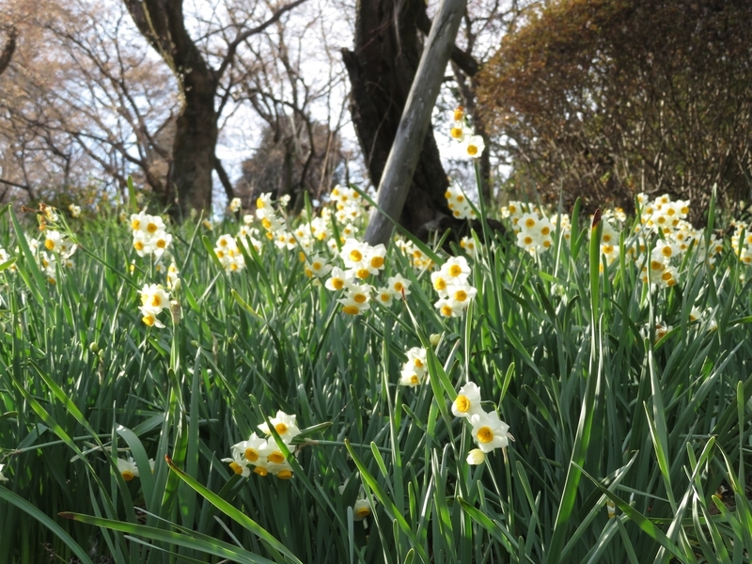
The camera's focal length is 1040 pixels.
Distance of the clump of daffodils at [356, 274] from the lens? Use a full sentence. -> The range from the camera to the clump of daffodils at [356, 274] is 1.60 m.
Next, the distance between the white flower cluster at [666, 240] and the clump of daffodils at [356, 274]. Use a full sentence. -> The distance from the white flower cluster at [666, 240] to the clump of daffodils at [356, 274] is 0.58 m.
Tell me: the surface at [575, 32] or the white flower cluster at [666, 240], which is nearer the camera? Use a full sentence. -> Comparing how far the surface at [575, 32] and the white flower cluster at [666, 240] are from the camera, the nearer is the white flower cluster at [666, 240].
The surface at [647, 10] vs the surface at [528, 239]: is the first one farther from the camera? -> yes
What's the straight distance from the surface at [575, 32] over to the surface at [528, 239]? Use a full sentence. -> In the real scene, the surface at [575, 32] and the surface at [528, 239] are separated by 1.00 m, point to point.
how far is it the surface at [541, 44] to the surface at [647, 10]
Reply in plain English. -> Straight-line distance, the surface at [541, 44] to the surface at [647, 10]: 0.26 m.
